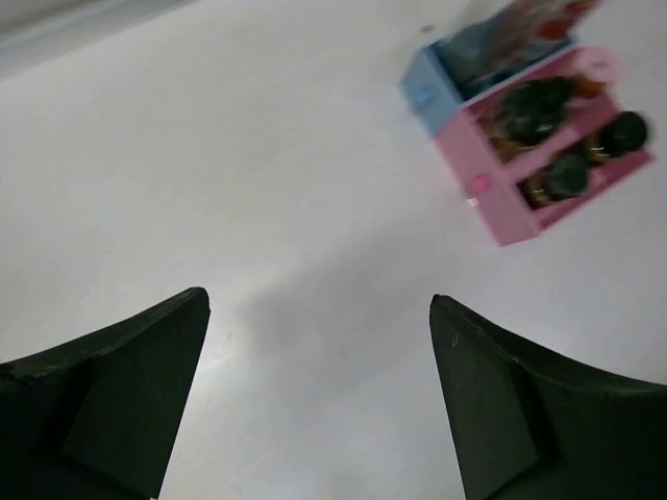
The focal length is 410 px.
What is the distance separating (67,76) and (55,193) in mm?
129

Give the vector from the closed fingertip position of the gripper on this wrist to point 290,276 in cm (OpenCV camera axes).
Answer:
(-4.0, 0.7, 28.3)

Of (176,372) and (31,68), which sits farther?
(31,68)

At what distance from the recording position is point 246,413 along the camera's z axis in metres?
0.41

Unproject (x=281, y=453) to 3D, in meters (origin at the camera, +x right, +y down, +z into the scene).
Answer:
(-0.052, 0.199, 0.406)

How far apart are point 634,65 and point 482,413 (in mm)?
628

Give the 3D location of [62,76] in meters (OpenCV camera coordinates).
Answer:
(-0.289, -0.189, 0.431)

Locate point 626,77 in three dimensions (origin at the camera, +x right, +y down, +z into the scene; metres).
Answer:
(0.380, -0.228, 0.524)

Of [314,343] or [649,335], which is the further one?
[649,335]

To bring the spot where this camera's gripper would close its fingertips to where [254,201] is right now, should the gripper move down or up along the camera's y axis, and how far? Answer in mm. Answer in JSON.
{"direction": "up", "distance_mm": 73}

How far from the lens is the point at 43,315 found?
0.40 meters

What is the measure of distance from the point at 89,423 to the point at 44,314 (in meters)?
0.40

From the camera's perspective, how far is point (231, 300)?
16.57 inches

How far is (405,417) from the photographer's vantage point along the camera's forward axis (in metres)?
0.43

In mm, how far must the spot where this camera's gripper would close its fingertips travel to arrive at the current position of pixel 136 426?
71

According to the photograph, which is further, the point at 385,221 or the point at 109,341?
the point at 385,221

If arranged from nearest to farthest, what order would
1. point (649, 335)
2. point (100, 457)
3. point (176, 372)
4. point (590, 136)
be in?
point (100, 457), point (176, 372), point (590, 136), point (649, 335)

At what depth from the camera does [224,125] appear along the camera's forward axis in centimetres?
44.6

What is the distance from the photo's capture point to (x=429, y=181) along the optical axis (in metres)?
0.47

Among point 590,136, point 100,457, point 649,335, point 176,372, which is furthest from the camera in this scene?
point 649,335

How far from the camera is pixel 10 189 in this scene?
0.41m

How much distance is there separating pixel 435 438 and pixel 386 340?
114mm

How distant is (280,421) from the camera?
410 mm

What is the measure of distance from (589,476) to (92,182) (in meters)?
0.47

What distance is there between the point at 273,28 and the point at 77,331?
389mm

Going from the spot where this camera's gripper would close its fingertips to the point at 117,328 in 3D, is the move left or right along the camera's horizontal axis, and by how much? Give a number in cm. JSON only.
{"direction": "left", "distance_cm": 4.9}

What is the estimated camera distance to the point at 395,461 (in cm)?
41.9
